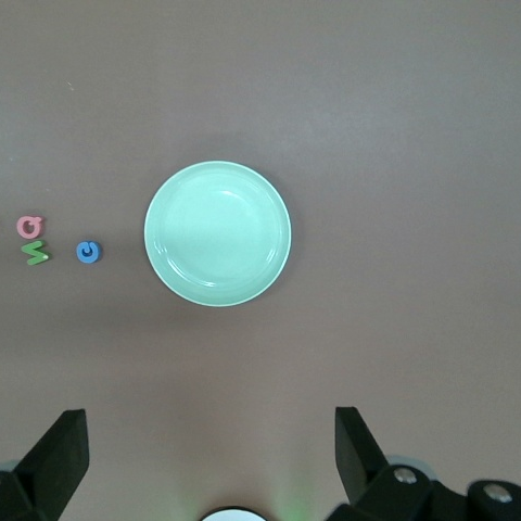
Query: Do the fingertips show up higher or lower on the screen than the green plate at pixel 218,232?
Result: lower
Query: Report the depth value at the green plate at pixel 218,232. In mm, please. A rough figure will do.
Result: 587
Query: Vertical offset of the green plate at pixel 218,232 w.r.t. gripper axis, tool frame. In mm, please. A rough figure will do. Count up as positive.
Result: 51
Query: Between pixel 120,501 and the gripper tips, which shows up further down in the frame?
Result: pixel 120,501
